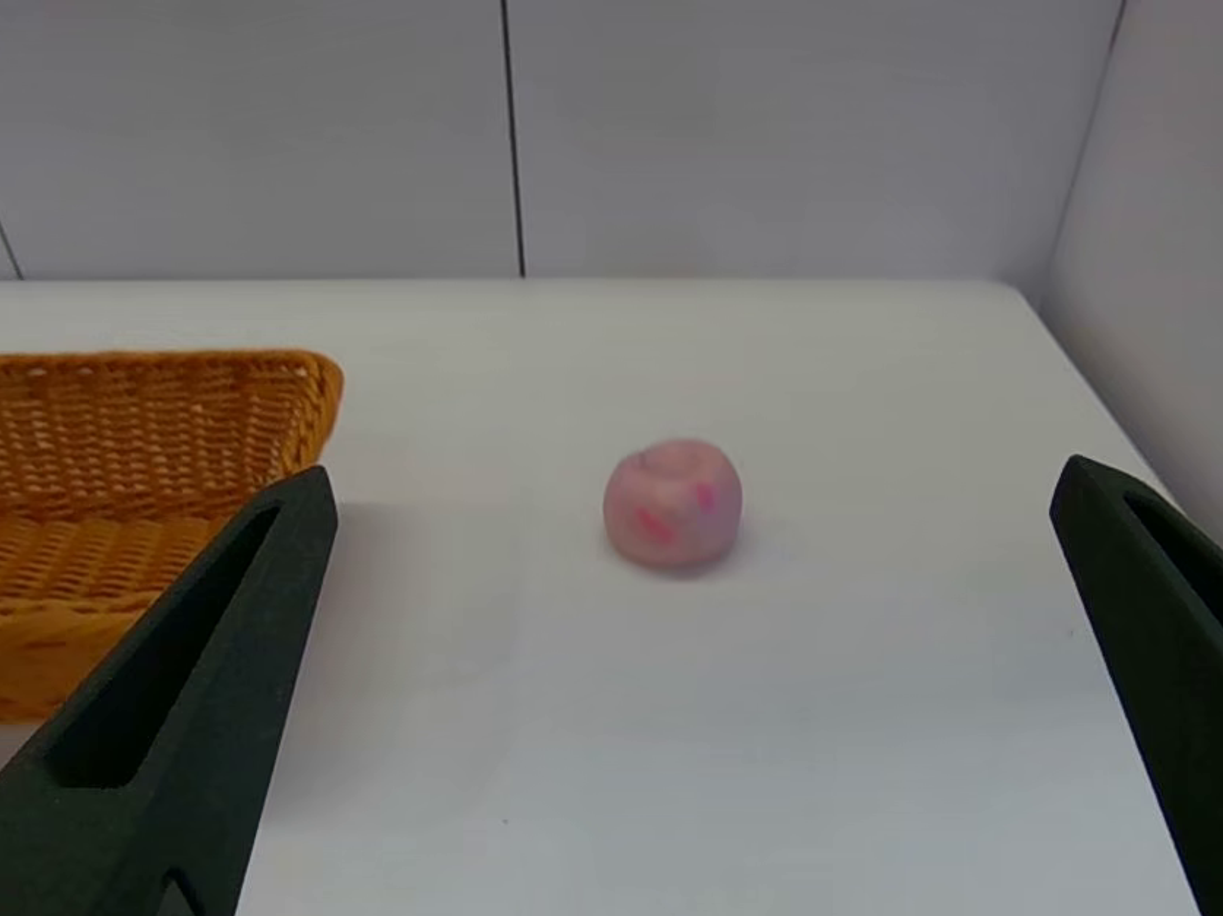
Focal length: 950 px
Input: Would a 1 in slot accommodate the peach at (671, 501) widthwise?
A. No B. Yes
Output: A
